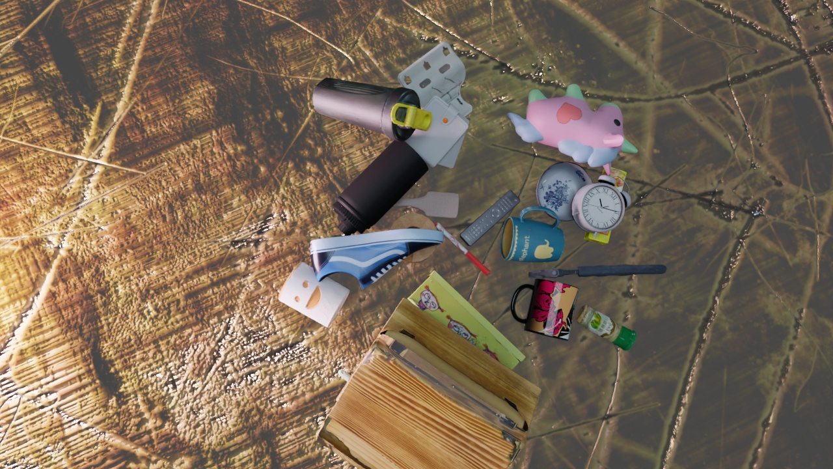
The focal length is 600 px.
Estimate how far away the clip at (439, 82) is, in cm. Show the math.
Edges: (422, 56), (466, 116)
Actual size ≈ 14.8 cm
Apparent size = sqrt((466 - 422)^2 + (116 - 56)^2) = 74 px
Depth = focal length * actual size / apparent size = 600 * 14.8 / 74 = 120.0 cm
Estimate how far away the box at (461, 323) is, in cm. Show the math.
Edges: (420, 284), (511, 369)
Actual size ≈ 22.5 cm
Apparent size = sqrt((511 - 420)^2 + (369 - 284)^2) = 125 px
Depth = focal length * actual size / apparent size = 600 * 22.5 / 125 = 108.0 cm
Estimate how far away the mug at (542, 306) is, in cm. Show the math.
Edges: (511, 300), (573, 313)
Actual size ≈ 11.9 cm
Apparent size = sqrt((573 - 511)^2 + (313 - 300)^2) = 63 px
Depth = focal length * actual size / apparent size = 600 * 11.9 / 63 = 113.3 cm
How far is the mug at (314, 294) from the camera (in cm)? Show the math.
Edges: (287, 278), (339, 310)
Actual size ≈ 11.3 cm
Apparent size = sqrt((339 - 287)^2 + (310 - 278)^2) = 61 px
Depth = focal length * actual size / apparent size = 600 * 11.3 / 61 = 111.1 cm
